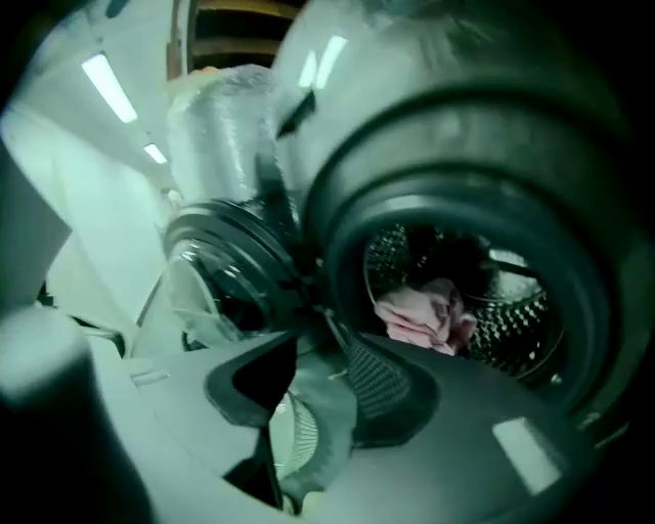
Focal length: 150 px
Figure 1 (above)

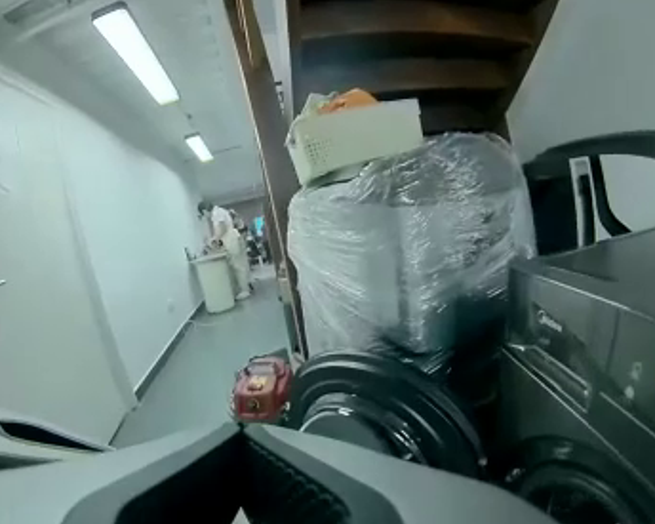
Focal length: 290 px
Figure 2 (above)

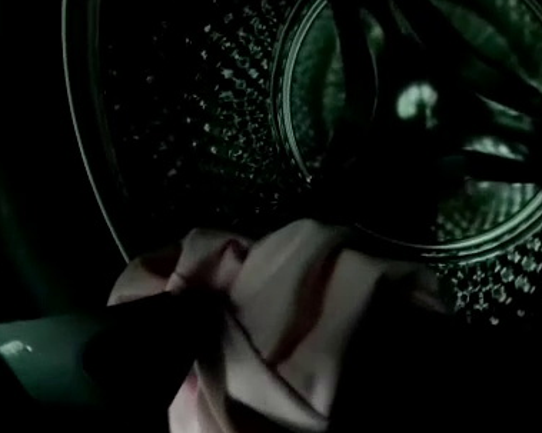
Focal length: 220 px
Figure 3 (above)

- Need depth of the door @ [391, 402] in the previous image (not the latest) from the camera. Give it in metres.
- 0.484 m.
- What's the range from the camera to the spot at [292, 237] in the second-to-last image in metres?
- Somewhere near 0.936 m.
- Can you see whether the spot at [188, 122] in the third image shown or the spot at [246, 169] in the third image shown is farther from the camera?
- My answer is the spot at [246, 169] in the third image shown.
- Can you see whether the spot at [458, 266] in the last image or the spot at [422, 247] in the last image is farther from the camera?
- My answer is the spot at [422, 247] in the last image.
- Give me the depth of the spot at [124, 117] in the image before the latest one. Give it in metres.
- About 2.286 m from the camera.
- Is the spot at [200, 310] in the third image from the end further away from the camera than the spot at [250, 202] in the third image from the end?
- no
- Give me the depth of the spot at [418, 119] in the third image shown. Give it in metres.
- It's 0.285 m away.
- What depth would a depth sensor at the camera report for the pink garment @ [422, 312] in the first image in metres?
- 0.276 m.
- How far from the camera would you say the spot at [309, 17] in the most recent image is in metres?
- It's about 0.285 m away.
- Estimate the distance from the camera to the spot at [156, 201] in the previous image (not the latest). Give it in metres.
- It's roughly 2.847 m from the lens.
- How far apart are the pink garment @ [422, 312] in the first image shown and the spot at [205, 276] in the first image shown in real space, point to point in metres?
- I'd say 0.434 m.
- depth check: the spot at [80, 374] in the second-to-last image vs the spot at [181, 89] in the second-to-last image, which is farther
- The spot at [181, 89] in the second-to-last image is more distant.
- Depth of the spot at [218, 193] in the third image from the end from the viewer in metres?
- It's about 0.358 m away.
